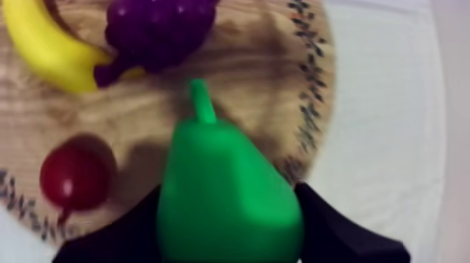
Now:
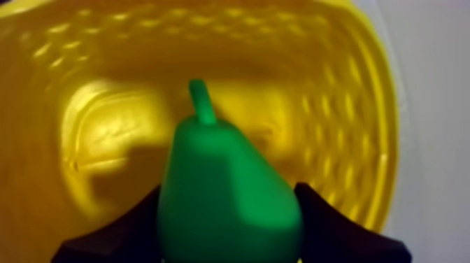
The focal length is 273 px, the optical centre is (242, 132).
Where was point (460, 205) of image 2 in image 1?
out of view
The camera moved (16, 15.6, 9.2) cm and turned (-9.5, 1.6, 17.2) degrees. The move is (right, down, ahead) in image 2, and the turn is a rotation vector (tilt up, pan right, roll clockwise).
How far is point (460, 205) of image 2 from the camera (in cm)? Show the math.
In image 1: out of view, so can't triangulate
Depth ~ 27.3 cm
